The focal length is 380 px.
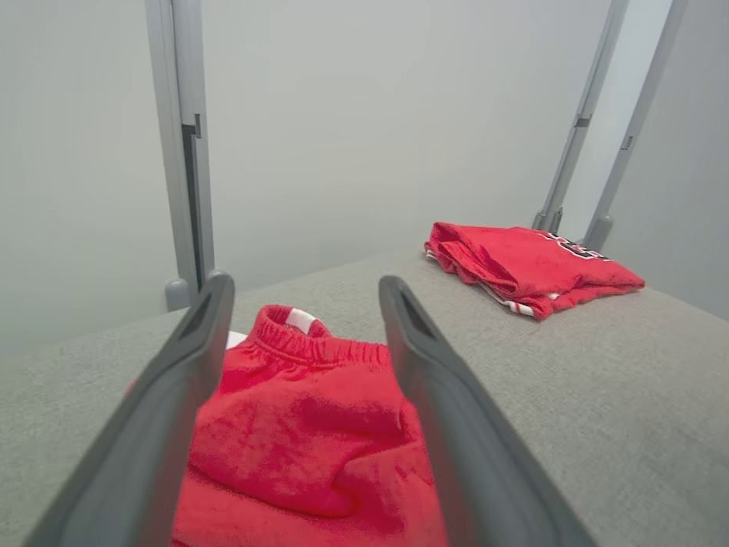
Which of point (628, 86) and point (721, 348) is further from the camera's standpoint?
point (628, 86)

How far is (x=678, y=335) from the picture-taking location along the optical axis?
15.59 inches

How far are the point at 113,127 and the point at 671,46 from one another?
1143 mm

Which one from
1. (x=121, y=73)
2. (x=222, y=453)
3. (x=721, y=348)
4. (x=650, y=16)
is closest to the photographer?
(x=222, y=453)

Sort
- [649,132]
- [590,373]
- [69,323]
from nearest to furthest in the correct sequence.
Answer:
[590,373] → [69,323] → [649,132]

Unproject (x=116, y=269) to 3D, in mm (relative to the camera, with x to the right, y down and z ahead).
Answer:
(-373, -6, 536)

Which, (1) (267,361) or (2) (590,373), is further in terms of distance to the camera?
(2) (590,373)

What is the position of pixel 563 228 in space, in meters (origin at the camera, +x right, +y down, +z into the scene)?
(0.578, -0.131, 1.177)

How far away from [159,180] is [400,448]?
1.720 ft

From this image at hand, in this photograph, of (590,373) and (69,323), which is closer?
(590,373)

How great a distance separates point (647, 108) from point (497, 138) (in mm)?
375

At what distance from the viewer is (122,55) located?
42.5cm

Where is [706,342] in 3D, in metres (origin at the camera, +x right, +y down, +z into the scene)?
(0.327, 0.066, 0.393)

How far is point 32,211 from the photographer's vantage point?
436 mm

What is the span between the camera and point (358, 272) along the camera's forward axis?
0.427m

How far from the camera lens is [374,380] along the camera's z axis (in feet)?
0.545

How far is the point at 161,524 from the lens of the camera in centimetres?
5.8

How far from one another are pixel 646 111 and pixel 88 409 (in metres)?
1.221

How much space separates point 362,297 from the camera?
37.9cm

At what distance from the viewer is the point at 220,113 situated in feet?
1.744

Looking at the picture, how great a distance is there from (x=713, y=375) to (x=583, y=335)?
10.5cm

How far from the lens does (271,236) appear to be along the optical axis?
68.4 centimetres

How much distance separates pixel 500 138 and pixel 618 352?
70.4cm
